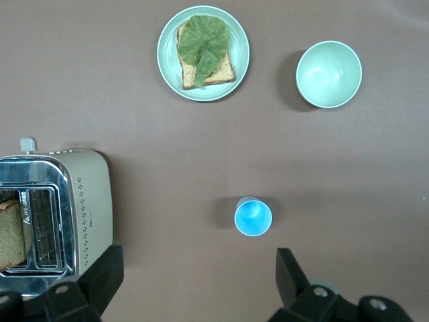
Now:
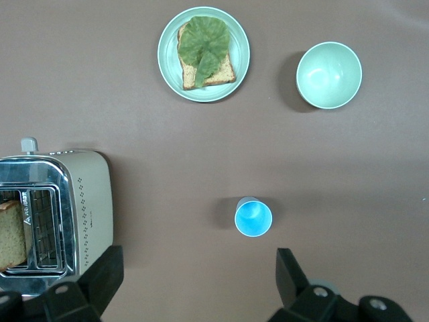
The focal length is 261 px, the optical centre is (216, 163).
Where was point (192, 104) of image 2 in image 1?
[191, 104]
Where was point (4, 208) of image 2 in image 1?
[3, 208]
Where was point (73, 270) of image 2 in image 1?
[73, 269]
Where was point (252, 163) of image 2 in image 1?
[252, 162]
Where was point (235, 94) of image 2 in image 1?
[235, 93]
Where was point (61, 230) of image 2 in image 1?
[60, 230]
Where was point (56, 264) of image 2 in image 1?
[56, 264]
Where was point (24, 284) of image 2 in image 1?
[24, 283]
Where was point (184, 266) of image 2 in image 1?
[183, 266]
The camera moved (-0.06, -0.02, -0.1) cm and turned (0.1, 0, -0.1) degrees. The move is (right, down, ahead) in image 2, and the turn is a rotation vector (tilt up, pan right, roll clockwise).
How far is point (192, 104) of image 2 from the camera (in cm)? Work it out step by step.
Same point in image 1: (191, 104)
Lens distortion: small
Corrected for the turn = (191, 104) rotated by (-0.1, 0, 0.1) degrees = (191, 104)
Disparity in x = 191 - 192 = -1 px, too small to triangulate
Estimated depth ≈ 59.4 cm
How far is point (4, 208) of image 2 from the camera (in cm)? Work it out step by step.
Same point in image 1: (3, 208)
Lens distortion: small
Corrected for the turn = (3, 208) rotated by (-0.1, 0, 0.1) degrees = (3, 208)
Disparity in x = 3 - 4 = -1 px, too small to triangulate
Estimated depth ≈ 42.1 cm
